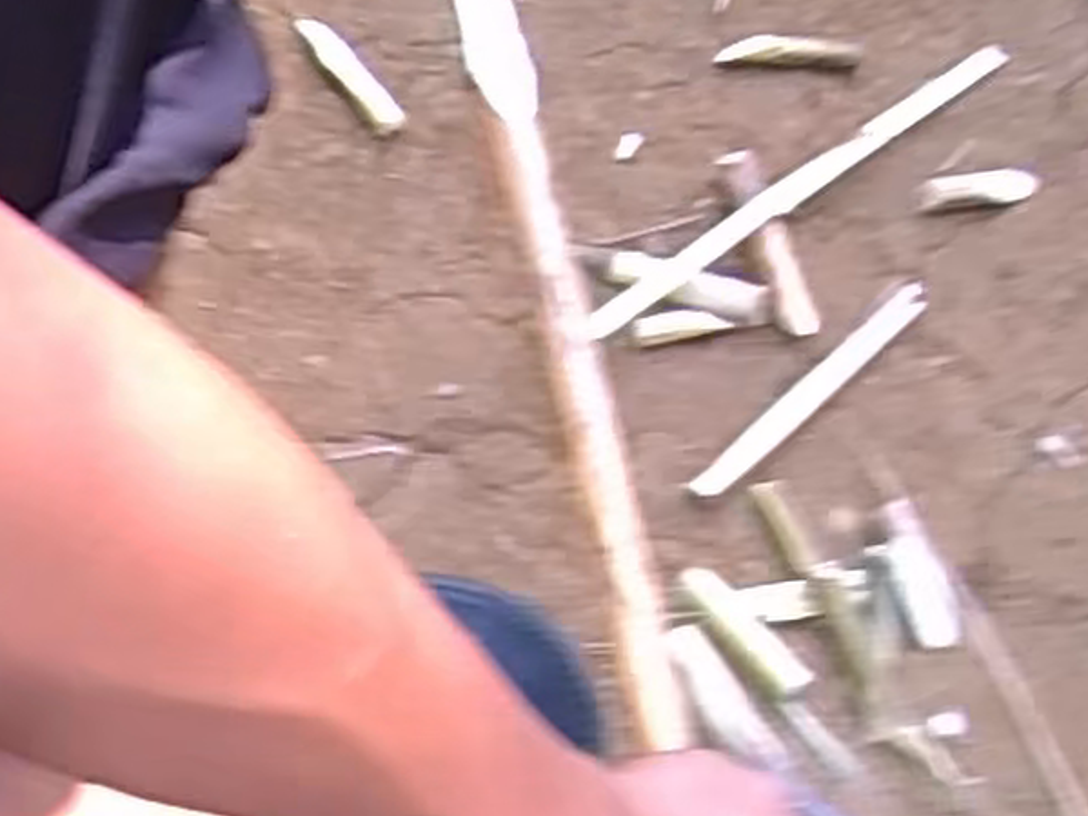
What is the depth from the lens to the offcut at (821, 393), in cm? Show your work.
Opposite edges: (697, 500), (922, 286)
Actual span parallel to the image plane ≈ 13.0 cm
Span in the image = √((922 - 697)² + (500 - 286)²) = 311 px
Focal length ≈ 1390 px
Distance = focal length × actual span / span in the image = 1390 × 13.0 / 311 = 58.1 cm
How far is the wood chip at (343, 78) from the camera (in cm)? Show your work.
Opposite edges: (299, 17), (397, 133)
Actual span parallel to the image plane ≈ 6.9 cm
Span in the image = √((397 - 299)² + (133 - 17)²) = 152 px
Distance = focal length × actual span / span in the image = 1390 × 6.9 / 152 = 63.1 cm
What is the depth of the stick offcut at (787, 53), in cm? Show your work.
Opposite edges: (714, 54), (862, 60)
Actual span parallel to the image plane ≈ 6.8 cm
Span in the image = √((862 - 714)² + (60 - 54)²) = 148 px
Distance = focal length × actual span / span in the image = 1390 × 6.8 / 148 = 63.9 cm
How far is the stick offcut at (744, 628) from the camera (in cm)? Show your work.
Opposite edges: (681, 571), (799, 696)
Actual span parallel to the image plane ≈ 6.8 cm
Span in the image = √((799 - 681)² + (696 - 571)²) = 172 px
Distance = focal length × actual span / span in the image = 1390 × 6.8 / 172 = 55.0 cm
